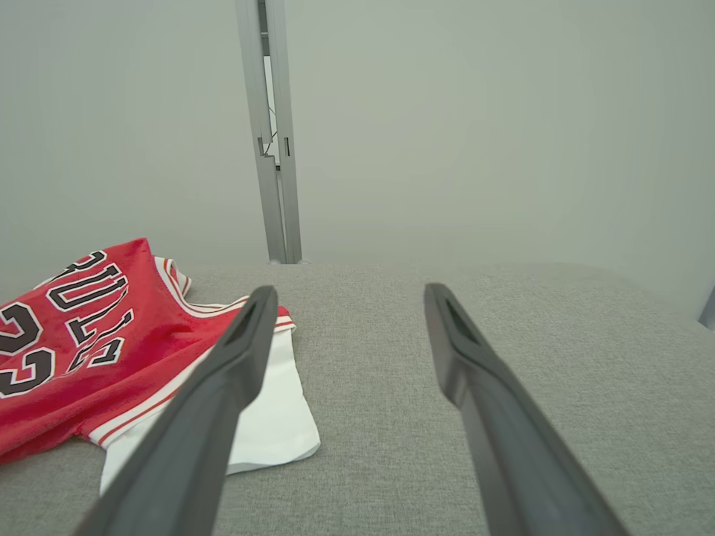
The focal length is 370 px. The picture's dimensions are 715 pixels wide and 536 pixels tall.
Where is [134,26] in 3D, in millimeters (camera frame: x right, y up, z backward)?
(-403, 438, -622)

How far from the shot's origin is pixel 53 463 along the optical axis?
0.223 meters

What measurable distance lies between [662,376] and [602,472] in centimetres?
13.5

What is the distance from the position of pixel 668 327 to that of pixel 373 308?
305 mm

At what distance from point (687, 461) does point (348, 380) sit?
0.763 feet

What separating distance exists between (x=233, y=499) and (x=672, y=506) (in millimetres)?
258

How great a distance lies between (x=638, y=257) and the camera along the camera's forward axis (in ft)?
2.700

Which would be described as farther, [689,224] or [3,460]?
[689,224]

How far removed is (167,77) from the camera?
661mm

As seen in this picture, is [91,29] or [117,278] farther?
[91,29]

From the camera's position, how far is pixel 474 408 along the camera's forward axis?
74mm

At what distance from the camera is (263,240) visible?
2.640 feet

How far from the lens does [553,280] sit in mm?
472

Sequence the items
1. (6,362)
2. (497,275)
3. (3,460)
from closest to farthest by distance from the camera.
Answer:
(3,460)
(6,362)
(497,275)

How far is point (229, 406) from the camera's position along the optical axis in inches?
2.96

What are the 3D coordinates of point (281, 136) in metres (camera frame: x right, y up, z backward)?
(-0.150, 0.259, -0.711)

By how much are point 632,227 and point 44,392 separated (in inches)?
38.85

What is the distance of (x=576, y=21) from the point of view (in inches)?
24.83

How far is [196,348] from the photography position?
29.2 centimetres

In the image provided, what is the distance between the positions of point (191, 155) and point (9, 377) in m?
0.556

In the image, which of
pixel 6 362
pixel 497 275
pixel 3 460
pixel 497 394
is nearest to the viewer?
pixel 497 394

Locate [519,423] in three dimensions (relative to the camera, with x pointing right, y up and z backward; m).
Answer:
(0.029, -0.028, -0.067)

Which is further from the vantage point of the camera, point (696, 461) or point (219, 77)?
point (219, 77)
